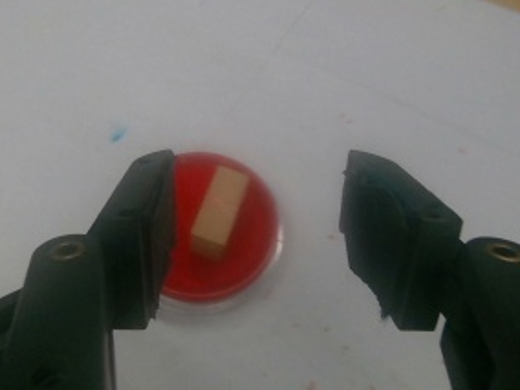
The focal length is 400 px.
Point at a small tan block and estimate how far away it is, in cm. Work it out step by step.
Pixel: (218, 209)
Endpoints: (203, 253), (233, 171)
Span in the image = √((233 - 203)² + (253 - 171)²) = 87 px
Actual span ≈ 4.0 cm
Depth = focal length · actual span / span in the image = 400 · 4.0 / 87 = 18.4 cm
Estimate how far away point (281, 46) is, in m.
0.276
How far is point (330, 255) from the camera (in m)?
0.202
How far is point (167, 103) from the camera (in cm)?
24.3
